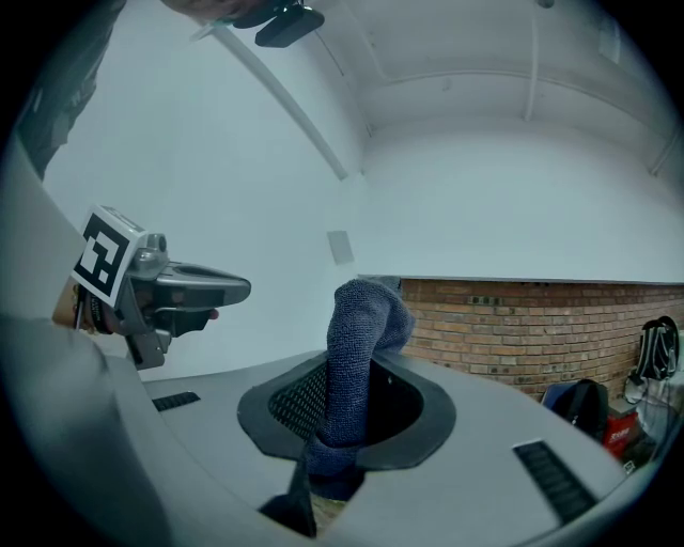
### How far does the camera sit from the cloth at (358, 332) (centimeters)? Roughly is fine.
~9 cm

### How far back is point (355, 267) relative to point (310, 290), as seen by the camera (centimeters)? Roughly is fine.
~19 cm

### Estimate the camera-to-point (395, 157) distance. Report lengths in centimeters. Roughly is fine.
~133 cm

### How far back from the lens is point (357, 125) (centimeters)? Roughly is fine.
~138 cm

